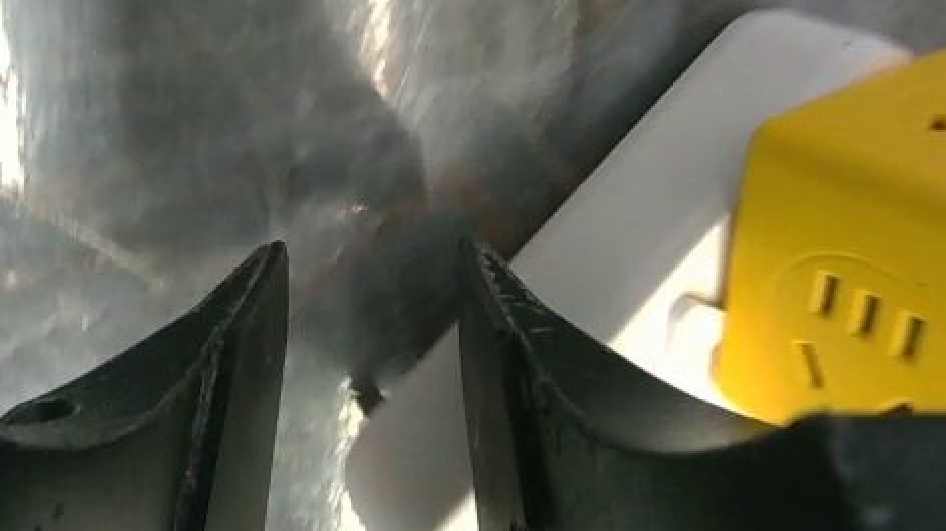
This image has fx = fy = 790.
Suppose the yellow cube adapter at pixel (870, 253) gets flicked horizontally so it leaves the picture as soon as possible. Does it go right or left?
right

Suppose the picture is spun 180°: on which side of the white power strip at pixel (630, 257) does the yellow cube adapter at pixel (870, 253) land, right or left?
left

